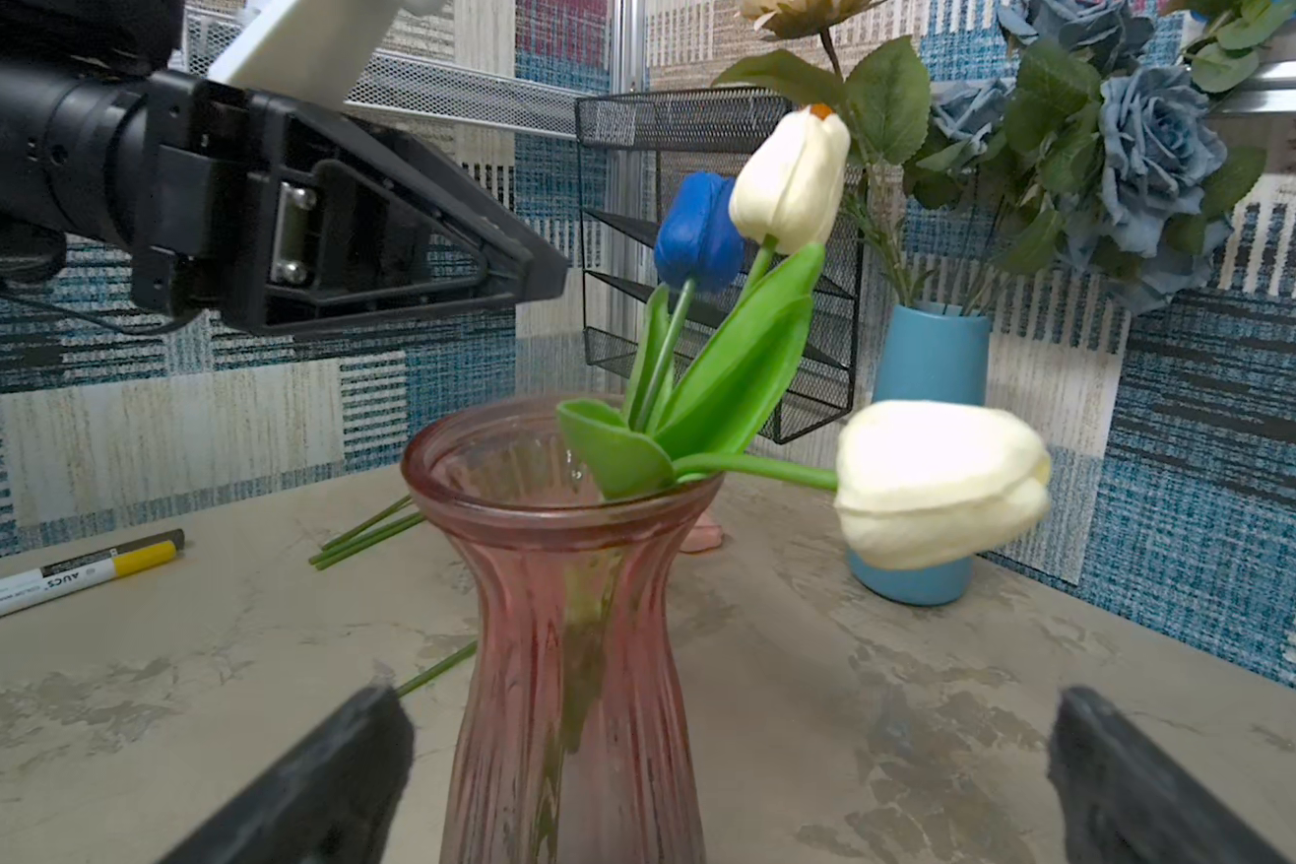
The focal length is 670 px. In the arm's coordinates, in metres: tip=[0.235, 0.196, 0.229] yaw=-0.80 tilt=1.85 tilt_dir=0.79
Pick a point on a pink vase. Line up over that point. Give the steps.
Pink vase: at (575, 832)
Spot straight below the gripper: below the picture
Offset right in the picture ≈ -0.036 m
Offset up in the picture ≈ 0.088 m
Picture right, in the arm's axes = (cos(yaw), sin(yaw)) = (cos(-0.80), sin(-0.80)) = (0.697, -0.717)
Picture up, in the arm's axes = (-sin(yaw), cos(yaw)) = (0.717, 0.697)
Move = offset right × picture right + offset up × picture up = -0.036 × (0.697, -0.717) + 0.088 × (0.717, 0.697) = (0.038, 0.087) m
New position = tip + move = (0.235, 0.196) + (0.038, 0.087) = (0.273, 0.283) m
Length of the move = √(0.038² + 0.087²) = 0.095 m
Lined up before moving (within 0.02 m)? 0.095 ≥ 0.02, so no
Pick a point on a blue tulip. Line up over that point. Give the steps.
Blue tulip: at (700, 245)
Spot straight below the gripper: below the picture
Offset right in the picture ≈ -0.011 m
Offset up in the picture ≈ 0.168 m
Picture right, in the arm's axes = (cos(yaw), sin(yaw)) = (cos(-0.80), sin(-0.80)) = (0.697, -0.717)
Picture up, in the arm's axes = (-sin(yaw), cos(yaw)) = (0.717, 0.697)
Move = offset right × picture right + offset up × picture up = -0.011 × (0.697, -0.717) + 0.168 × (0.717, 0.697) = (0.113, 0.125) m
New position = tip + move = (0.235, 0.196) + (0.113, 0.125) = (0.348, 0.321) m
Length of the move = √(0.113² + 0.125²) = 0.169 m
Lined up before moving (within 0.02 m)? 0.169 ≥ 0.02, so no
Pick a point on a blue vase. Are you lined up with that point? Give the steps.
Blue vase: at (930, 356)
Spot straight below the gripper: below the picture
Offset right in the picture ≈ 0.155 m
Offset up in the picture ≈ 0.397 m
Picture right, in the arm's axes = (cos(yaw), sin(yaw)) = (cos(-0.80), sin(-0.80)) = (0.697, -0.717)
Picture up, in the arm's axes = (-sin(yaw), cos(yaw)) = (0.717, 0.697)
Move = offset right × picture right + offset up × picture up = 0.155 × (0.697, -0.717) + 0.397 × (0.717, 0.697) = (0.393, 0.166) m
New position = tip + move = (0.235, 0.196) + (0.393, 0.166) = (0.628, 0.362) m
Length of the move = √(0.393² + 0.166²) = 0.427 m
Lined up (within 0.02 m)? 0.427 ≥ 0.02, so no
